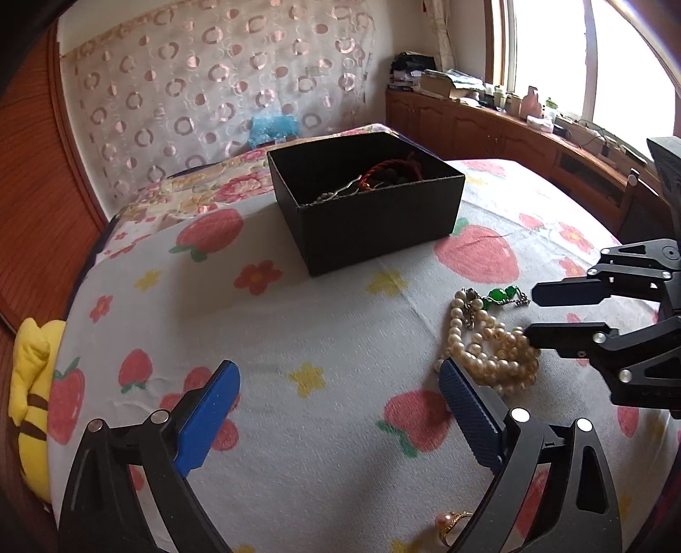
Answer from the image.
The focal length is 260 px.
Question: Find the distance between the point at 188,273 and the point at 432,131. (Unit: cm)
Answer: Looks like 190.4 cm.

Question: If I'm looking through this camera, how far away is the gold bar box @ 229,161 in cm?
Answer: There isn't a gold bar box in this view.

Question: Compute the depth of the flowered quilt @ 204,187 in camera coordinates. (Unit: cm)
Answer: About 100.0 cm from the camera.

